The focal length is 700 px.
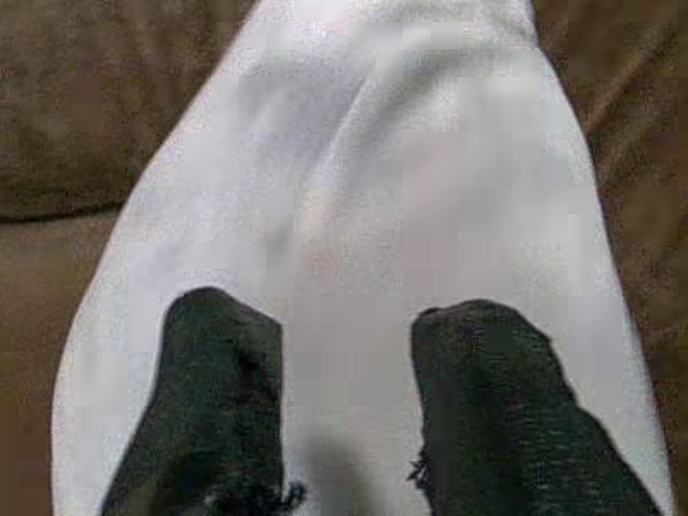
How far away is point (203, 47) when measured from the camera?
0.521 meters

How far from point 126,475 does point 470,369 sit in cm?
3.8

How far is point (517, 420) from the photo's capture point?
7.0cm

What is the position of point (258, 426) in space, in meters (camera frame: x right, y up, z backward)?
(-0.009, -0.017, -0.070)

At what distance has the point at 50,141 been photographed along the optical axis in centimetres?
54.6

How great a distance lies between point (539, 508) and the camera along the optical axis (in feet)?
0.203

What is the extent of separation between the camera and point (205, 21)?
1.674 ft

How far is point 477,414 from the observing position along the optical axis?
0.240ft

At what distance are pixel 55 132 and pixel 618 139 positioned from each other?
1.350 ft

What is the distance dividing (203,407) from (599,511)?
0.124 feet

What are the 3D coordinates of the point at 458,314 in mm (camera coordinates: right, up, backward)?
(14, -7, -89)

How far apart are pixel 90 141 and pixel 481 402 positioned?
542 mm

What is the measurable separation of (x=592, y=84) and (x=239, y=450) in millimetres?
407

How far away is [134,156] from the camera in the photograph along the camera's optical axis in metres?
0.575

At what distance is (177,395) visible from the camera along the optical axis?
7.2 centimetres

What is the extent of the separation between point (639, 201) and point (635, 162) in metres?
0.023

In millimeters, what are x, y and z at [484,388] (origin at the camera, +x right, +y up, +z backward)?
(15, -14, -75)

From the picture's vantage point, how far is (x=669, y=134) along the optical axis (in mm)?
400
